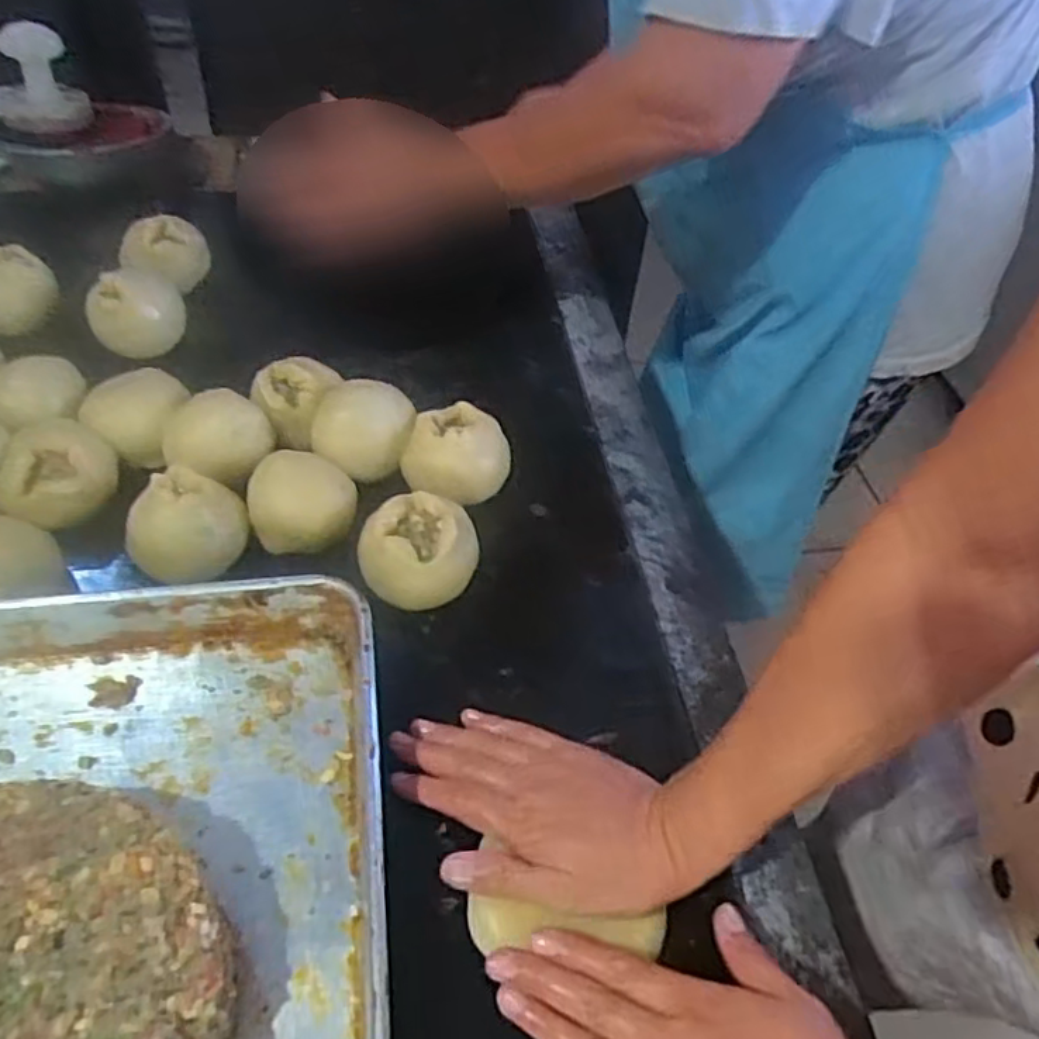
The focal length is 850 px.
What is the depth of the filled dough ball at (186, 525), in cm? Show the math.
Opposite edges: (125, 525), (249, 525)
True size ~ 8.2 cm
Size in the image = 249 - 125 = 124 px
Depth = focal length * true size / size in the image = 850 * 8.2 / 124 = 56.2 cm
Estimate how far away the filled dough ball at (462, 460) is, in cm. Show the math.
Opposite edges: (400, 457), (511, 457)
True size ~ 8.2 cm
Size in the image = 511 - 400 = 111 px
Depth = focal length * true size / size in the image = 850 * 8.2 / 111 = 62.8 cm
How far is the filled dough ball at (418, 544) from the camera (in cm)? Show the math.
Opposite edges: (356, 551), (479, 551)
True size ~ 8.2 cm
Size in the image = 479 - 356 = 123 px
Depth = focal length * true size / size in the image = 850 * 8.2 / 123 = 56.7 cm
